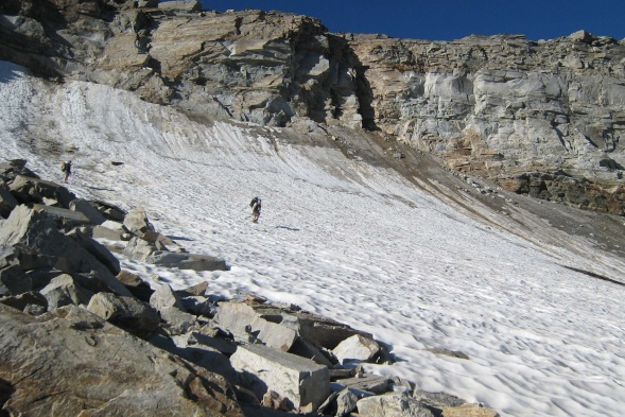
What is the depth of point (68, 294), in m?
4.066
